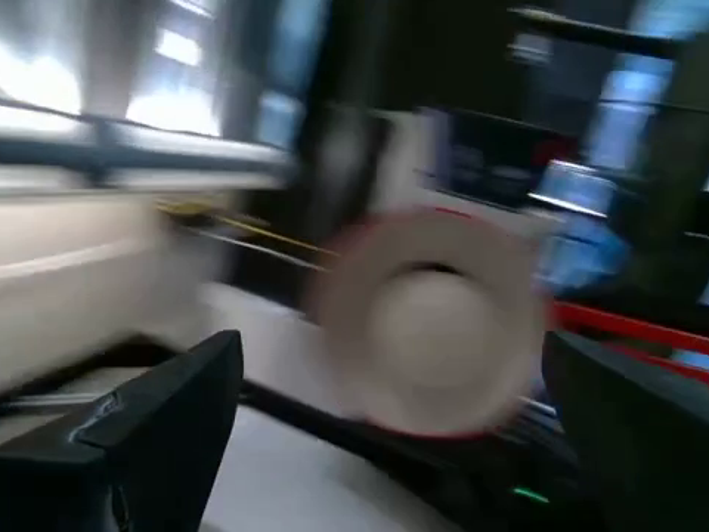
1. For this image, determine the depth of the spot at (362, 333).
Roughly 26.7 cm.
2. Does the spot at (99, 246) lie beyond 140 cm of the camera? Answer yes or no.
yes
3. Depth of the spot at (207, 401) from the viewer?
8.6 cm from the camera.
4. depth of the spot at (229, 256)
It's roughly 371.5 cm from the lens.
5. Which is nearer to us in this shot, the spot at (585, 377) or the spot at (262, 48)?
The spot at (585, 377) is in front.
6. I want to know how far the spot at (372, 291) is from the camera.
Maybe 26.5 cm.
